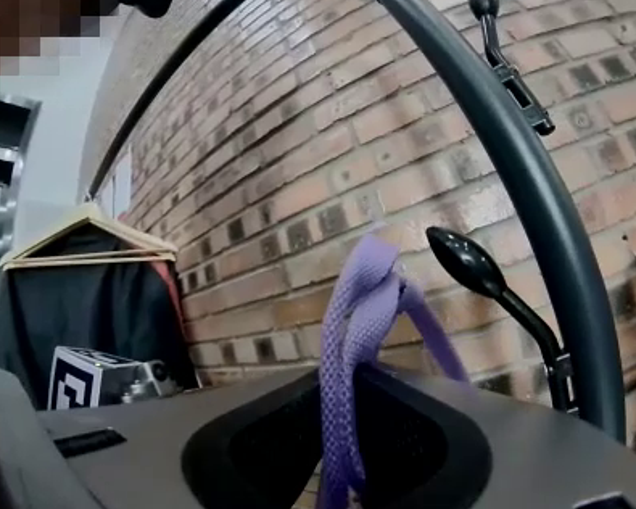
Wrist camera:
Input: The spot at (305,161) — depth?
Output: 0.416 m.
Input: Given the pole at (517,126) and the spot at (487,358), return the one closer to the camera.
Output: The pole at (517,126).
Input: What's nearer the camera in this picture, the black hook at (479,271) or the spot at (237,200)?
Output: The black hook at (479,271).
